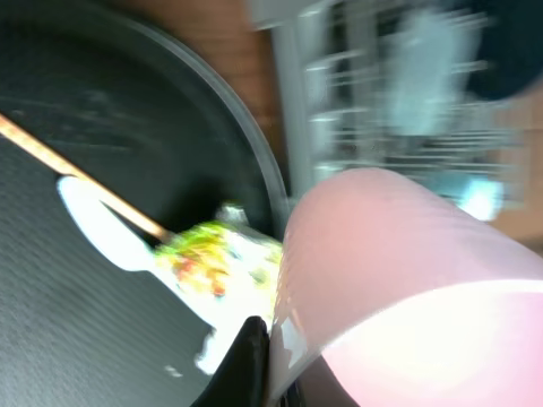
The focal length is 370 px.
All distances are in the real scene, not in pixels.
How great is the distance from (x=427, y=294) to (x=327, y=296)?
0.018 meters

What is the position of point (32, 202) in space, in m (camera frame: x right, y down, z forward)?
(-0.135, 0.000, 0.206)

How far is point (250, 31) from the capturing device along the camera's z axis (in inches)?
12.41

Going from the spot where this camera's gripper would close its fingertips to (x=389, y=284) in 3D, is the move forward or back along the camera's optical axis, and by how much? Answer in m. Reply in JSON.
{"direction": "back", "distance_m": 0.035}

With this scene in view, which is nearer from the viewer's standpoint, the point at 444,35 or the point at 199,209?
the point at 199,209

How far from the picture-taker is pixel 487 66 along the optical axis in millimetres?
467

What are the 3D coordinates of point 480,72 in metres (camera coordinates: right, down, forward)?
(0.272, -0.171, 0.475)

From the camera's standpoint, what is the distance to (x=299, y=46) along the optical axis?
0.288m

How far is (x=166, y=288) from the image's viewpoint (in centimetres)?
27.3

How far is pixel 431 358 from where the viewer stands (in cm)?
11.9

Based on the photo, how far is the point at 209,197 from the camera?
29.4 centimetres

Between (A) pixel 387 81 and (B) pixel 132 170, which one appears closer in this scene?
(B) pixel 132 170

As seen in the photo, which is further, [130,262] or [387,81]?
[387,81]

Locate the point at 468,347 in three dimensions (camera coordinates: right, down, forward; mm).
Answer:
(61, 45, 113)

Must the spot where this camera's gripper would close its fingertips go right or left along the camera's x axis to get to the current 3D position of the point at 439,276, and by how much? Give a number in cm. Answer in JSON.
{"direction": "right", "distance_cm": 2.7}

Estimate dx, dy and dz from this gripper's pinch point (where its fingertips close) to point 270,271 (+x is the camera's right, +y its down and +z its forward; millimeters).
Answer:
(0, 21, 201)

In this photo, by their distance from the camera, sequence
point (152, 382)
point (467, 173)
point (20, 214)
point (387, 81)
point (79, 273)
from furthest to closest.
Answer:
point (467, 173) > point (387, 81) > point (152, 382) > point (79, 273) > point (20, 214)

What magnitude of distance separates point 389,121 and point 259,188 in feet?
0.433

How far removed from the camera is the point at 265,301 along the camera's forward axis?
0.289 m

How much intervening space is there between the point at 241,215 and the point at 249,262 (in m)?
0.046

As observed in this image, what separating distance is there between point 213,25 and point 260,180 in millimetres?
131

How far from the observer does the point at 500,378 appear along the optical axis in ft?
0.342

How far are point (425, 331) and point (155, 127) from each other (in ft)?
0.693

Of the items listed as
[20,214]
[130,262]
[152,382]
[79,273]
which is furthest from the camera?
[152,382]

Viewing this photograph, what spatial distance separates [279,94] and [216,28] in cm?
7.3

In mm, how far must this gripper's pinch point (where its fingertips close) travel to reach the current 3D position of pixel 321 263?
28

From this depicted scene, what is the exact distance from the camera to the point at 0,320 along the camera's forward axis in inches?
7.88
